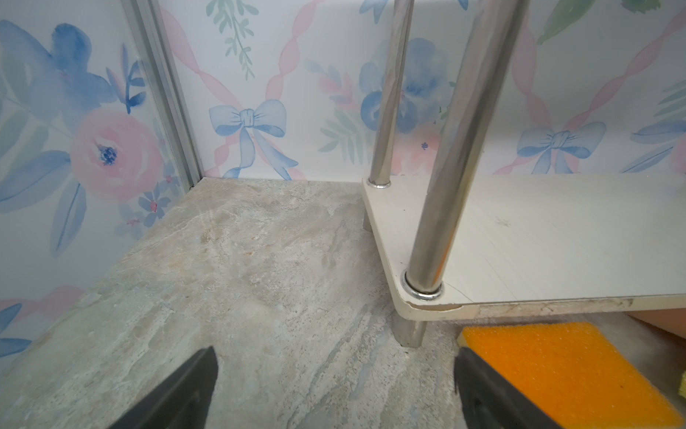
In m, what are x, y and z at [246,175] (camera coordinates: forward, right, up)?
(0.508, -0.201, 0.075)

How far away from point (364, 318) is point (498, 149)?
1.368 ft

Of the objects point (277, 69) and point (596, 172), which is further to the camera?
point (596, 172)

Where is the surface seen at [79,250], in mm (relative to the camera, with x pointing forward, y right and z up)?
(289, -322, -41)

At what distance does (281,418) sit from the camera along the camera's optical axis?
170mm

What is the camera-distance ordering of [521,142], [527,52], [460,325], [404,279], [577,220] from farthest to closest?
[521,142] > [527,52] > [577,220] > [460,325] > [404,279]

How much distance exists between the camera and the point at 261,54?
1.329 ft

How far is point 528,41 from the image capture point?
1.298ft

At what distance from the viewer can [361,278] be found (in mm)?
277

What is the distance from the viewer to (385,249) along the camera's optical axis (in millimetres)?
216

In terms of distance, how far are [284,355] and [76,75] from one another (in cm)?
38.8

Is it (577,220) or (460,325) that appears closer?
(460,325)

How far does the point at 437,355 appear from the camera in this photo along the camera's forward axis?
0.212 metres

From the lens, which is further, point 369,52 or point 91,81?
point 369,52

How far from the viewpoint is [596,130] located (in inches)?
18.01

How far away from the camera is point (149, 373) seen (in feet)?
0.618

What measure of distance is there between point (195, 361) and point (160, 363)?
0.166m

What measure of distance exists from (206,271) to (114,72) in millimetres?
301

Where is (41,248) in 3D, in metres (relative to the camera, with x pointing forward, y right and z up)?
(0.251, -0.322, -0.034)

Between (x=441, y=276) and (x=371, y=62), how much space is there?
1.188 ft

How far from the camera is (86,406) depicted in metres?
0.169

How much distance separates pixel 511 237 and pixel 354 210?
0.208m

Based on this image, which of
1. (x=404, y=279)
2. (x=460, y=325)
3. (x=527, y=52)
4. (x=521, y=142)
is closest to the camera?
(x=404, y=279)
